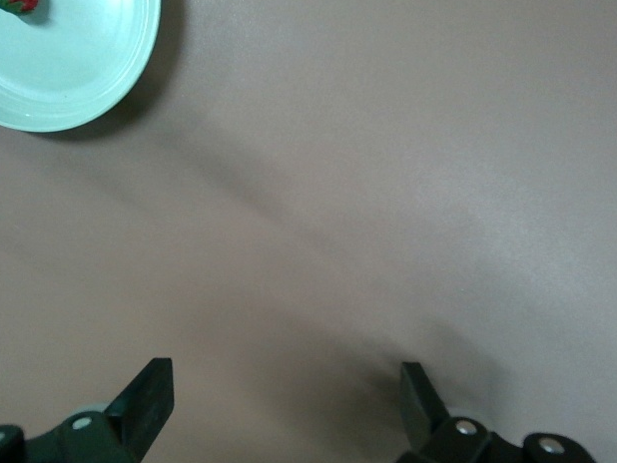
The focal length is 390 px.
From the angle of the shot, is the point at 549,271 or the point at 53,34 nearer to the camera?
the point at 53,34

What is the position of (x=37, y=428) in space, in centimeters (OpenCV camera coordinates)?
(-27.2, 19.8, 38.5)

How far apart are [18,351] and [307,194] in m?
0.313

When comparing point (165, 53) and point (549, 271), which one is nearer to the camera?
point (165, 53)

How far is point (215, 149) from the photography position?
1.018ft

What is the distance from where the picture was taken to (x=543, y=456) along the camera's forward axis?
9.1 cm

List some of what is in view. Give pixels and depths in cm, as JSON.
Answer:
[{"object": "plate", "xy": [84, 68], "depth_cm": 29.3}]

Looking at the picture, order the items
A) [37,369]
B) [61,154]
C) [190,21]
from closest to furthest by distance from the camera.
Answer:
[190,21]
[61,154]
[37,369]

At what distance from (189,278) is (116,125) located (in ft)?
0.455

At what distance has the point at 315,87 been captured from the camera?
0.296 metres

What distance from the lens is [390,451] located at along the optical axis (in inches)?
15.01

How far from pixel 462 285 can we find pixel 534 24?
207mm

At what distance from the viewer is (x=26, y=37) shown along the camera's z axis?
29.0 cm

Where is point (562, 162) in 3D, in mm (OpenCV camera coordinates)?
(201, -55, 303)

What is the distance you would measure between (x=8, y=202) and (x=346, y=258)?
29.1cm

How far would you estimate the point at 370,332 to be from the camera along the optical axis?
348 millimetres

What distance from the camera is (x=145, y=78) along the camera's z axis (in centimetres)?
29.8

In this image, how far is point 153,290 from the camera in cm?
34.3
